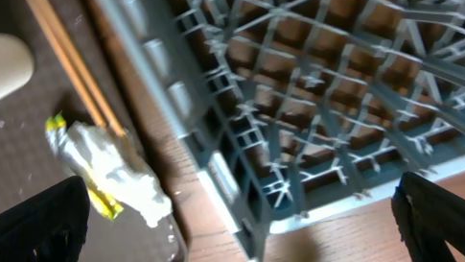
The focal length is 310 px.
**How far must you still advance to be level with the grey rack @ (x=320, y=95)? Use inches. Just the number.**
8.7

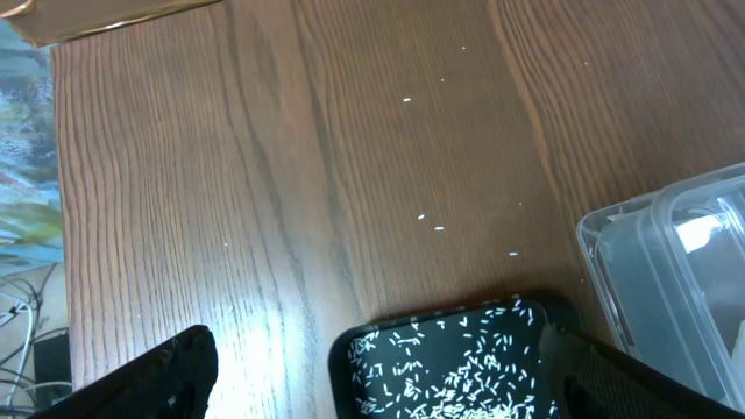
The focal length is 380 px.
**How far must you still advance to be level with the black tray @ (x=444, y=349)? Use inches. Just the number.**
6.2

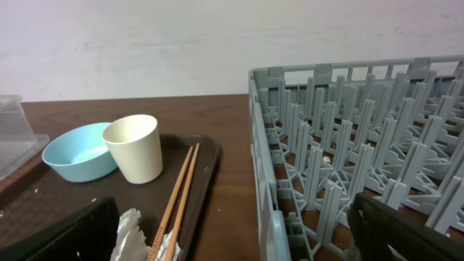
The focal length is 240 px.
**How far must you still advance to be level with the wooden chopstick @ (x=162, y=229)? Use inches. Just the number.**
5.0

